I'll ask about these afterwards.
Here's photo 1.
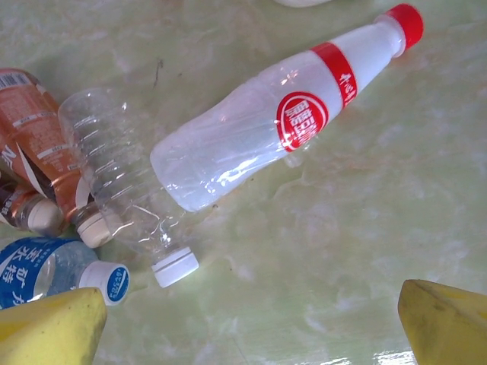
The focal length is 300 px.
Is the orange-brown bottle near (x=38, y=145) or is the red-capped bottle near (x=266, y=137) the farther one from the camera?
The orange-brown bottle.
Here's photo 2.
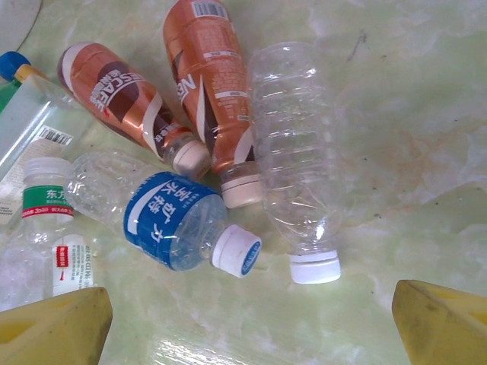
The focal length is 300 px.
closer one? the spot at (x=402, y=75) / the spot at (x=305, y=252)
The spot at (x=305, y=252).
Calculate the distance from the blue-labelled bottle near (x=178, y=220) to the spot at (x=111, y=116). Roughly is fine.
Approximately 0.12m.
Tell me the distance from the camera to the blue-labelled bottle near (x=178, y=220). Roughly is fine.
Approximately 0.19m.
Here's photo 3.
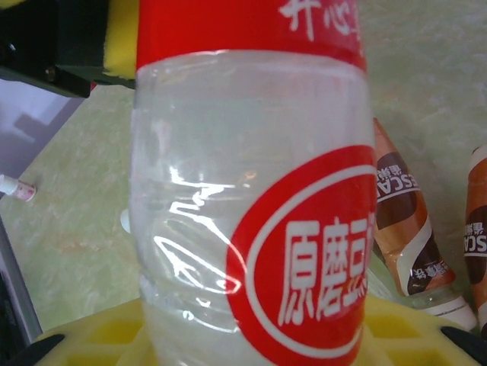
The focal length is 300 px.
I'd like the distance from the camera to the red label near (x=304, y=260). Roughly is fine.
Approximately 0.05m.
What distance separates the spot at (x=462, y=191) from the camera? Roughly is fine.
Approximately 0.23m.
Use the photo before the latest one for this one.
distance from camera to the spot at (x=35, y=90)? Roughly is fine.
Approximately 0.28m.
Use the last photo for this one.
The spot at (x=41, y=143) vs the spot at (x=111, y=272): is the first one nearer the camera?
No.
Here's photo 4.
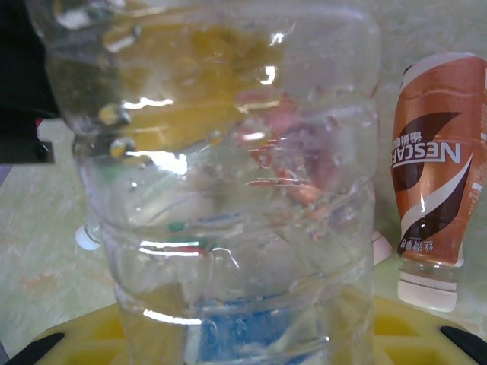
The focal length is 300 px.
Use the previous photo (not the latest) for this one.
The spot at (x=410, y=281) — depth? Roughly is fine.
Approximately 0.19m.
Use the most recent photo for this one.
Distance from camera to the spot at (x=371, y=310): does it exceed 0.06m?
Yes.
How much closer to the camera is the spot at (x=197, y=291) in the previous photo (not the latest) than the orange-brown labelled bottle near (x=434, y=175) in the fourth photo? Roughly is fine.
0.13m.
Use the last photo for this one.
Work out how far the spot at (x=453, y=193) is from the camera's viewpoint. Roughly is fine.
Approximately 0.18m.
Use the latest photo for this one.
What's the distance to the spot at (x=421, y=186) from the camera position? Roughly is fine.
Approximately 0.18m.
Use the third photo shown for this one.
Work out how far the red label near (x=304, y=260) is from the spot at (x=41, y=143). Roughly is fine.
Approximately 0.72m.
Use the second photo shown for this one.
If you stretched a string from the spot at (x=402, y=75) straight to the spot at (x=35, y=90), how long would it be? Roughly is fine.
Approximately 0.33m.
